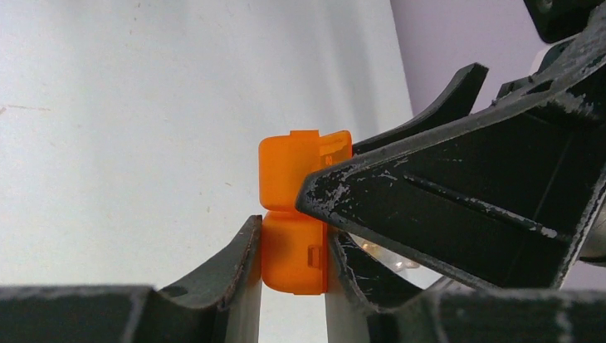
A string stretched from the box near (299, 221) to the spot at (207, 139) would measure 0.27m.
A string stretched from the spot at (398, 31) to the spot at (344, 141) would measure 0.89m.
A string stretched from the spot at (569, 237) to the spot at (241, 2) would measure 0.44m.
